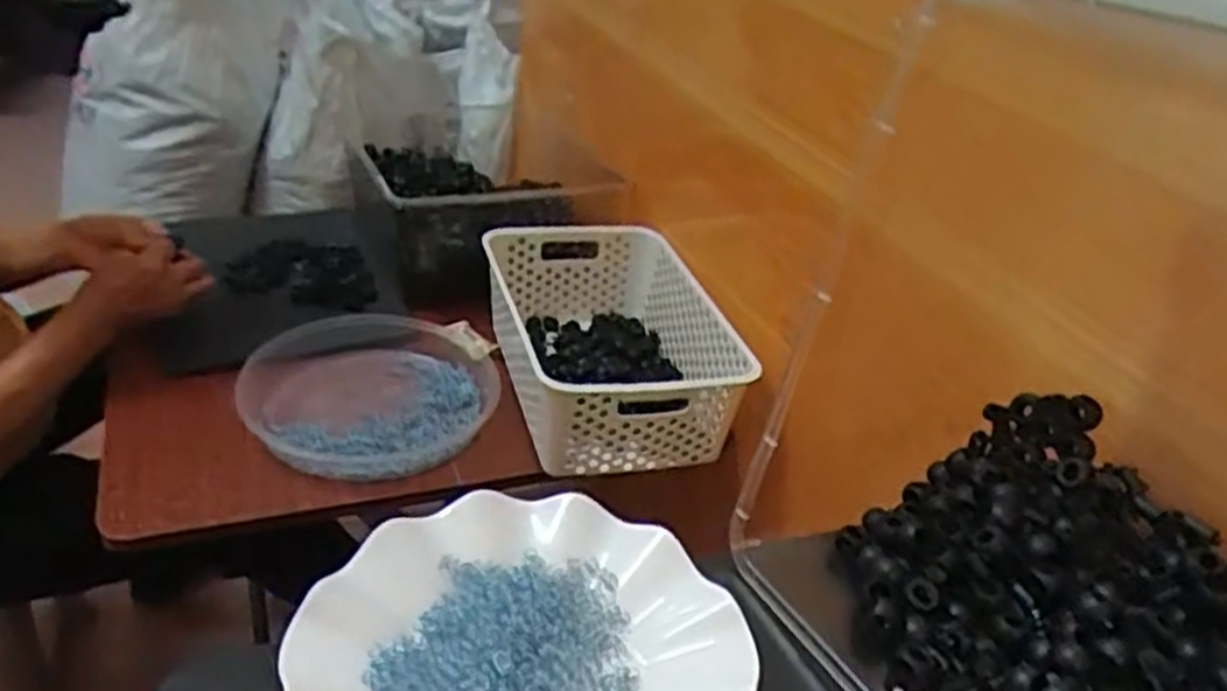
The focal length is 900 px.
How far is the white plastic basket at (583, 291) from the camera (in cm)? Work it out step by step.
Edge pixels: (504, 362), (760, 362)
Real size: about 25.9 cm
Size in pixels = 760 - 504 = 256 px
Distance = focal length * real size / size in pixels = 900 * 25.9 / 256 = 91.1 cm
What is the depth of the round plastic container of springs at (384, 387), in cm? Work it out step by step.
Edge pixels: (234, 395), (501, 395)
Real size: about 25.6 cm
Size in pixels = 501 - 234 = 267 px
Distance = focal length * real size / size in pixels = 900 * 25.6 / 267 = 86.3 cm
